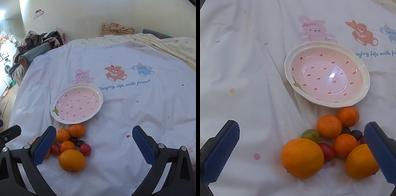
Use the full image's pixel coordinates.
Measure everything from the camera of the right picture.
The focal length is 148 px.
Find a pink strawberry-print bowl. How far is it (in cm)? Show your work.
Position in the image: (360, 67)
Edge pixels: (284, 60), (368, 88)
Apparent span = sqrt((368 - 284)^2 + (88 - 60)^2) = 89 px
Actual span: about 19.9 cm
Distance from the camera = focal length * actual span / apparent span = 148 * 19.9 / 89 = 33.1 cm
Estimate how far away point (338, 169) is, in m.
0.20
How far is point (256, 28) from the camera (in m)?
0.40
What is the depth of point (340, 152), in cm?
21.3
